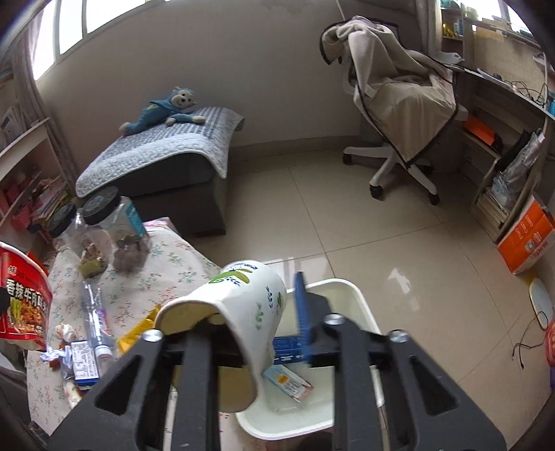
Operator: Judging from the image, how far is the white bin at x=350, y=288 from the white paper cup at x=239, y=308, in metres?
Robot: 0.284 m
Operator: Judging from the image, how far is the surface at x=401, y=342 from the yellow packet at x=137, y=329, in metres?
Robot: 0.369 m
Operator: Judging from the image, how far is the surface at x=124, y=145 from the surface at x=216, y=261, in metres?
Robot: 0.573 m
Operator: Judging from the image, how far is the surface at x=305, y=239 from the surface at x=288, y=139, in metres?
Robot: 0.709 m
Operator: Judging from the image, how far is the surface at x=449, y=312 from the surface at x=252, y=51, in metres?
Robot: 1.384 m
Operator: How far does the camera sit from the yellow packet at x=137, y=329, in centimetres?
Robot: I'd estimate 26.8 cm.
